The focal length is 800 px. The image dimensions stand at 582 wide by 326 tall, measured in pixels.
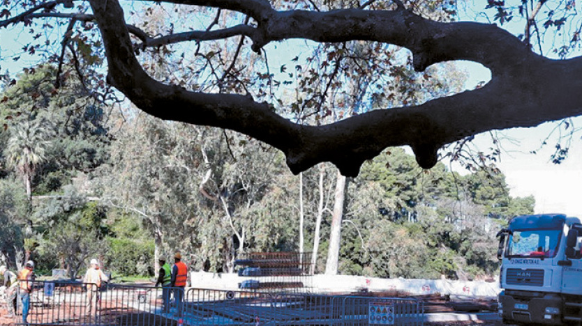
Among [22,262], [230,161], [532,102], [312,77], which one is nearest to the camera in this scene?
[532,102]

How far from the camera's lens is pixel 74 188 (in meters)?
60.3

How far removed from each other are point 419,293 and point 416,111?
3258 cm

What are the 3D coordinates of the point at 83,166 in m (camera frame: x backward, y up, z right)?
(-69.98, -0.28, -17.96)

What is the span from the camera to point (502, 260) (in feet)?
66.5

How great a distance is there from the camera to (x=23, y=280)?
1992 cm

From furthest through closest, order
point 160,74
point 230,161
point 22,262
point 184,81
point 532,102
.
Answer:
point 22,262
point 230,161
point 160,74
point 184,81
point 532,102

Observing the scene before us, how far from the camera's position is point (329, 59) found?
13683 mm

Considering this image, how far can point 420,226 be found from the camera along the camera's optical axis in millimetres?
61115

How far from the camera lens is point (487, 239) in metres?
61.7

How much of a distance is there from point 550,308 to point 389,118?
1233cm

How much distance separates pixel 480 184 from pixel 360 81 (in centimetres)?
5965

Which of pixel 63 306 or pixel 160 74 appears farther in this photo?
pixel 160 74

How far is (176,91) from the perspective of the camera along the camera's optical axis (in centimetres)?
756

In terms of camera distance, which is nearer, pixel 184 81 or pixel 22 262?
pixel 184 81

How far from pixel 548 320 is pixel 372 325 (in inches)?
185

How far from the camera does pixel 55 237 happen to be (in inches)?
2122

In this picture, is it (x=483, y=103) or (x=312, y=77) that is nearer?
(x=483, y=103)

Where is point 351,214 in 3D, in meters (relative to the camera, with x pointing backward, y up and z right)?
(-49.05, -3.21, 3.73)

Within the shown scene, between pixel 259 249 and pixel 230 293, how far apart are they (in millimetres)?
24162

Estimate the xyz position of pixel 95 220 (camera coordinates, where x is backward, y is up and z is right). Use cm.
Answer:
(-6043, -432, -1465)

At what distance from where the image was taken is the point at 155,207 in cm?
4659

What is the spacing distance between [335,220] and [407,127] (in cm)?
3588
